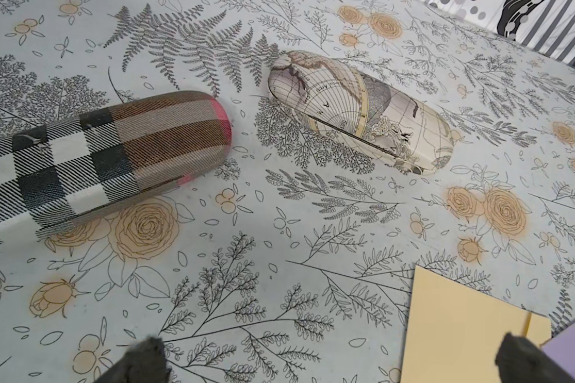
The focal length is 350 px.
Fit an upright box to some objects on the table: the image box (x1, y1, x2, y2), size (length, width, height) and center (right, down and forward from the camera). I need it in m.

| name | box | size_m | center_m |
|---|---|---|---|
| beige patterned glasses case | [268, 51, 455, 175] | [0.150, 0.051, 0.040] | [0.057, -0.056, 0.275] |

